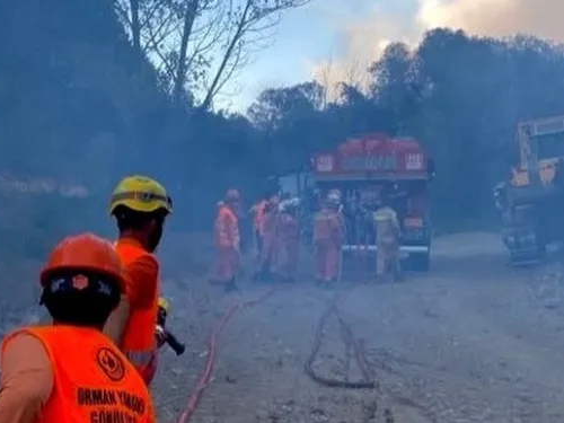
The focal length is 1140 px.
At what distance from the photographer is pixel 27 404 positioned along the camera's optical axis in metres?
2.24

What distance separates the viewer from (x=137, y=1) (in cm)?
3055

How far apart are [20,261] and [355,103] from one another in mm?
22392

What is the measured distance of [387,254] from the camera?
67.4 feet

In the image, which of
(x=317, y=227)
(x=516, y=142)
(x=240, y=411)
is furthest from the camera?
(x=516, y=142)

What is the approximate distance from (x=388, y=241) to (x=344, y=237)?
177 centimetres

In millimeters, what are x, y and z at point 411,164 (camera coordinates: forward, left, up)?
(22634, -2558, 938)

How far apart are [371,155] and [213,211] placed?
7.59m

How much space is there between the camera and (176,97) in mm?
31730

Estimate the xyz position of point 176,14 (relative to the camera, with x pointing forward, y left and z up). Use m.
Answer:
(31.46, 2.90, 5.42)

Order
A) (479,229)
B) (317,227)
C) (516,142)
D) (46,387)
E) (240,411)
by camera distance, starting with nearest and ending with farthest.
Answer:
(46,387)
(240,411)
(317,227)
(516,142)
(479,229)

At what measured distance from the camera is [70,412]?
2.35 meters

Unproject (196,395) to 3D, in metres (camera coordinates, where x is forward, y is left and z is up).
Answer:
(9.43, 0.70, -1.51)

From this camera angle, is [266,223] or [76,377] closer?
[76,377]

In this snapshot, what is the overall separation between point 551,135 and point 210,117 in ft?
34.9

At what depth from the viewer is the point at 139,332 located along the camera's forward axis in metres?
4.00

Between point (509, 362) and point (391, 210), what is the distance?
977 cm

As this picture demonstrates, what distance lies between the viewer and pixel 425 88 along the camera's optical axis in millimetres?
48729

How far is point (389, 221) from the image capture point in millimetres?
20390

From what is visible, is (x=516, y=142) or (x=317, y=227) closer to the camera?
(x=317, y=227)

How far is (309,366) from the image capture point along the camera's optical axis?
1099 cm

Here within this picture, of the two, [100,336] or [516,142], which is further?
[516,142]

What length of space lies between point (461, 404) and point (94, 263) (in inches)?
279
